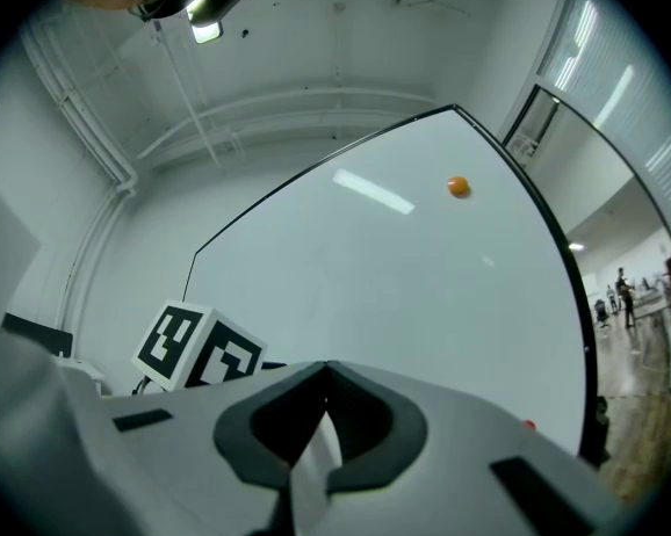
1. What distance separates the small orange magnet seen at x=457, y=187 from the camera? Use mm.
That's 207 mm.
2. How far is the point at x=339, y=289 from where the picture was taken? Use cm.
Around 25.9 cm.
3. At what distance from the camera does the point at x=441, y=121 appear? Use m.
Somewhere near 0.262 m.
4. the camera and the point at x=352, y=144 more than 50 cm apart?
No
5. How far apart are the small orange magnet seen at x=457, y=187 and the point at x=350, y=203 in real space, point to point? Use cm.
Just about 17.8 cm.
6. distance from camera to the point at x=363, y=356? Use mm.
Estimated at 205 mm.
